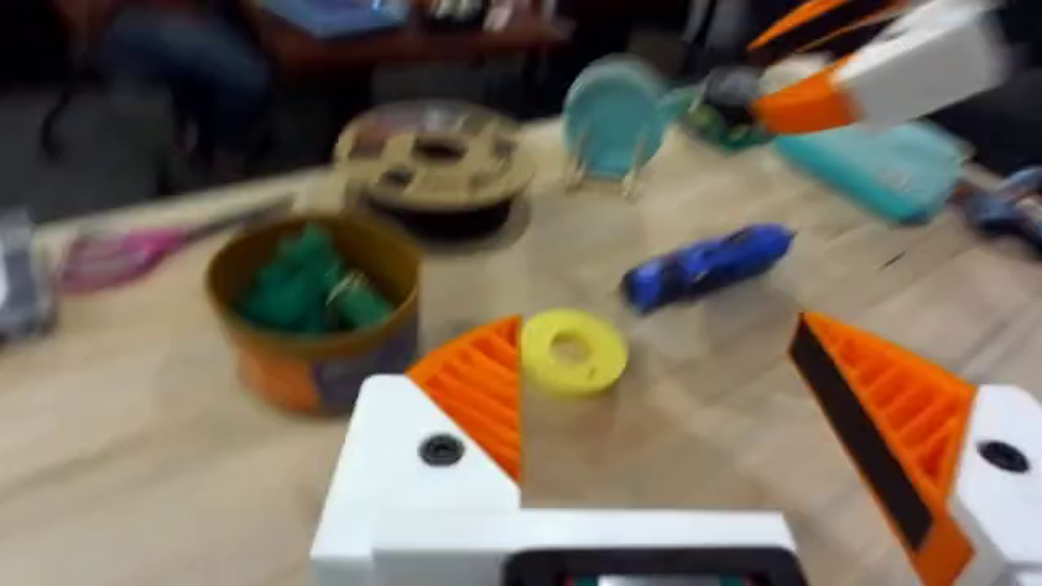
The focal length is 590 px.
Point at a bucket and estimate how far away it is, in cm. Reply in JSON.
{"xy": [305, 371], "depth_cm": 37.3}
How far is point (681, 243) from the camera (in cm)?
63.9
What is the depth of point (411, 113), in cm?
65.4
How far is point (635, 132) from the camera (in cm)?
69.0
